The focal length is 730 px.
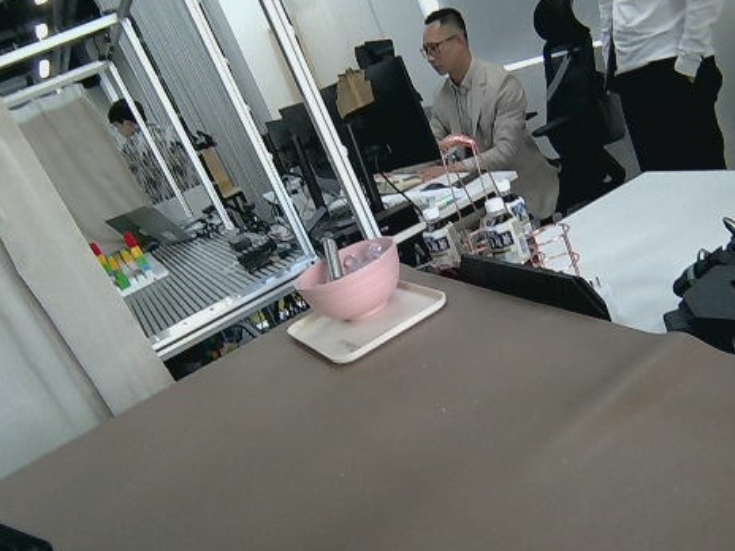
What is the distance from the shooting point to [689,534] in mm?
528

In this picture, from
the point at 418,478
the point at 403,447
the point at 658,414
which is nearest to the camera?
the point at 658,414

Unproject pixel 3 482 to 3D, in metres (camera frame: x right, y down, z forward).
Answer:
(-0.636, 0.364, 1.320)

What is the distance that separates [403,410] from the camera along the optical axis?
918 millimetres

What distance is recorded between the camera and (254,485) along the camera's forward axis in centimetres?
90.4

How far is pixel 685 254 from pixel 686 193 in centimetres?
32.1

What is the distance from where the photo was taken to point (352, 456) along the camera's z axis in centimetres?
86.6

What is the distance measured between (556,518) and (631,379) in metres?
0.214

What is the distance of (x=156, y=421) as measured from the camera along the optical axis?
1273 millimetres

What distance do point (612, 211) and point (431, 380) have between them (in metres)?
0.828

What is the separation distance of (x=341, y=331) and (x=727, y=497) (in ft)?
2.665

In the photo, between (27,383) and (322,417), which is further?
(27,383)

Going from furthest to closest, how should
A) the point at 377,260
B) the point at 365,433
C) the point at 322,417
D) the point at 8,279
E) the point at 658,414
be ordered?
the point at 8,279 > the point at 377,260 > the point at 322,417 > the point at 365,433 > the point at 658,414

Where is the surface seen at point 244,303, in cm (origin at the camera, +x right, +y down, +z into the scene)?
(-33.5, 7.7, 203.7)

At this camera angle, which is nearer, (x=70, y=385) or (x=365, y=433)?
(x=365, y=433)

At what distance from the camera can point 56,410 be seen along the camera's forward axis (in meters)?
1.901

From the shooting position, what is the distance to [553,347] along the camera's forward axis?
0.899 m

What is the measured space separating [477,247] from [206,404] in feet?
1.745

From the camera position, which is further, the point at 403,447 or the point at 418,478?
the point at 403,447

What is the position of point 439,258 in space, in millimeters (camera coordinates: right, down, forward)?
(136, -31, 1370)

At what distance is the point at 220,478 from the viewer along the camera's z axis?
3.165 ft

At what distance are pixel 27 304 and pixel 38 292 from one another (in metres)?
0.046

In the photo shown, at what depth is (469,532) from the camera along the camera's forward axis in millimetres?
643
